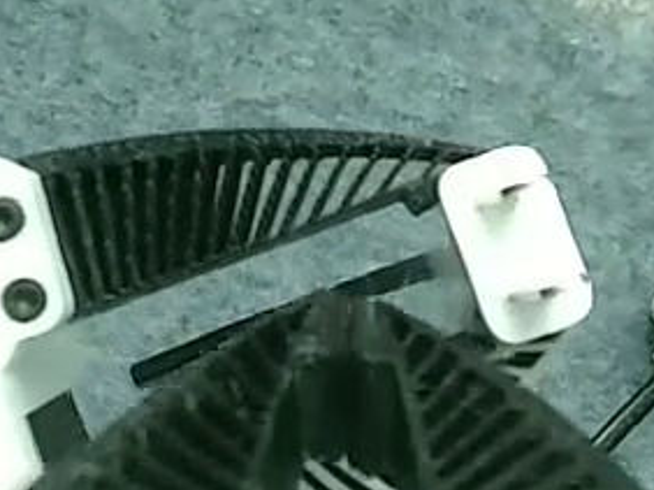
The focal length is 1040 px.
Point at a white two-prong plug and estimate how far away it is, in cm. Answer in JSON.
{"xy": [516, 245], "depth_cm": 14.0}
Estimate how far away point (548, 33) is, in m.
0.257
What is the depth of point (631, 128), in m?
0.258
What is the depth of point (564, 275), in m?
0.140
